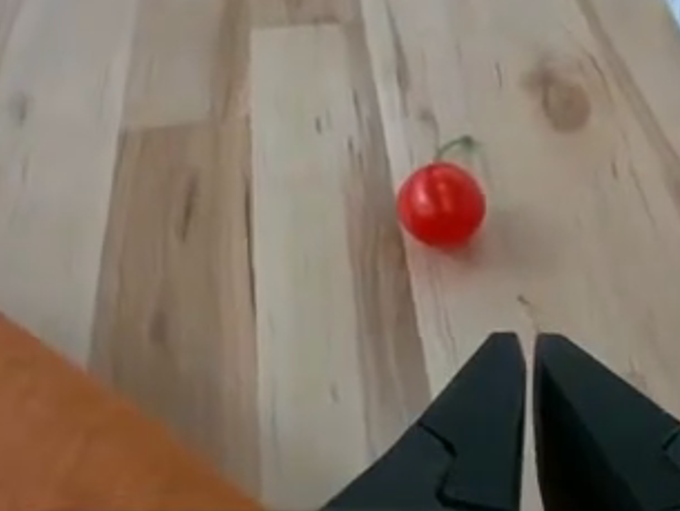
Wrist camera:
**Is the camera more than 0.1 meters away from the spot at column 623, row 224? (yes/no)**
Yes

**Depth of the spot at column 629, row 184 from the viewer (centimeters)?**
22.6 centimeters

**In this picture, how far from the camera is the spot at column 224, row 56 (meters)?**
0.281 meters

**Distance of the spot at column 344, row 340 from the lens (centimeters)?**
20.1 centimeters

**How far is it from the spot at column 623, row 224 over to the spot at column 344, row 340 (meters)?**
0.094 meters

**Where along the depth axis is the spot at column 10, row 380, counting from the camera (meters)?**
0.164 meters

